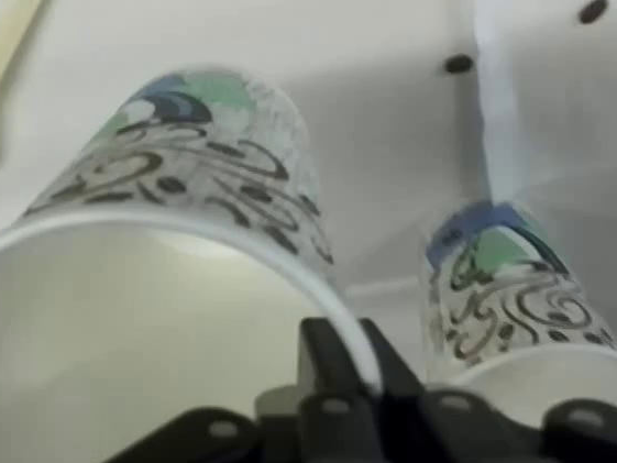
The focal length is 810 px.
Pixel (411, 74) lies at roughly 35.6 cm from the camera.
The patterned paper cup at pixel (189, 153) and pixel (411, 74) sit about 21.3 cm from each other.
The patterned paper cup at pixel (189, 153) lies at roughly 16.0 cm from the camera.
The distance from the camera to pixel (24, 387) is 17.7 cm.
